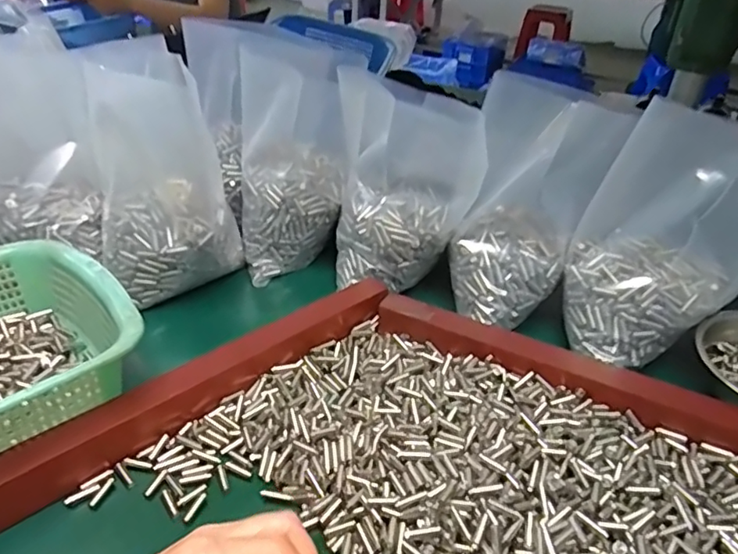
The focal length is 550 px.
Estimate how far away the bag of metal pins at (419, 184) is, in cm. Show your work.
Opposite edges: (404, 84), (338, 289)
Actual size ≈ 21.3 cm
Apparent size = √((404 - 338)² + (289 - 84)²) = 215 px
Distance = focal length × actual size / apparent size = 550 × 21.3 / 215 = 54.5 cm
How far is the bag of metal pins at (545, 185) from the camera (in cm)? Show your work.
Opposite edges: (569, 87), (489, 323)
Actual size ≈ 22.6 cm
Apparent size = √((569 - 489)² + (323 - 87)²) = 249 px
Distance = focal length × actual size / apparent size = 550 × 22.6 / 249 = 49.9 cm
